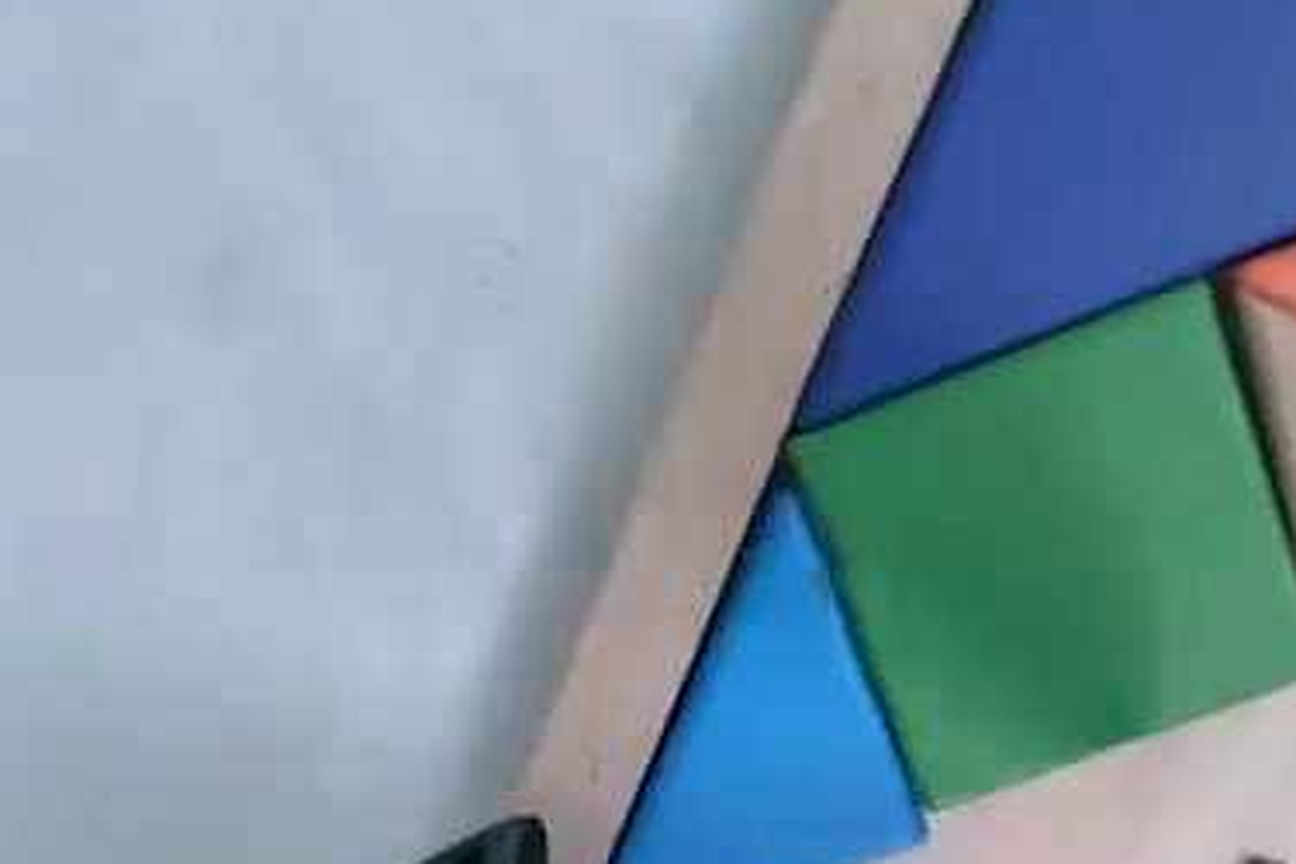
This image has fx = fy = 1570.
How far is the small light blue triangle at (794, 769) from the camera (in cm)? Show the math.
Actual size ~ 2.7 cm
Edges: (674, 719), (925, 825)
Size in pixels = sqrt((925 - 674)**2 + (825 - 719)**2) = 272 px
Depth = focal length * actual size / size in pixels = 1570 * 2.7 / 272 = 15.6 cm
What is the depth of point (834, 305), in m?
0.146
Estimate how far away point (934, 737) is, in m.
0.153
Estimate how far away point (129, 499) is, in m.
0.163
